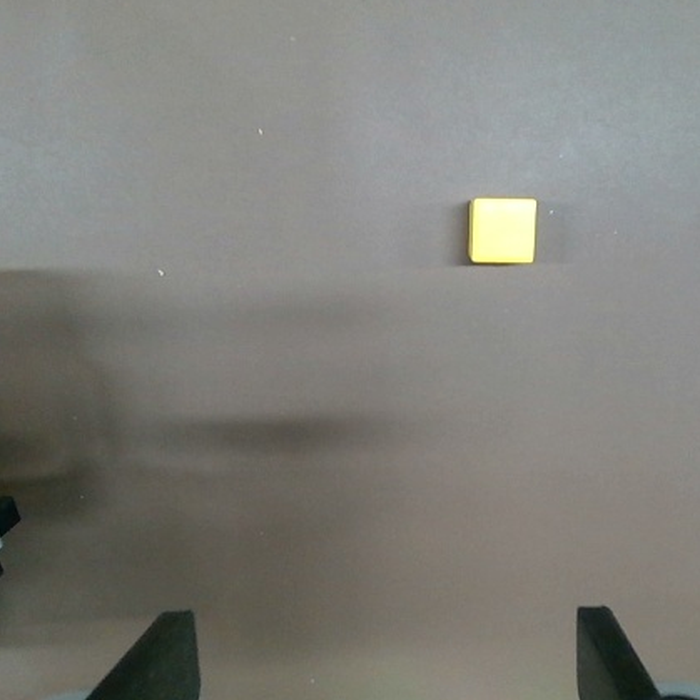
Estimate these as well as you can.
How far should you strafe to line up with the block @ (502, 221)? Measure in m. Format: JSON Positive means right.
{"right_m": 0.072}
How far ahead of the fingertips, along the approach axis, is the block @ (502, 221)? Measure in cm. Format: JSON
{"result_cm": 37.1}
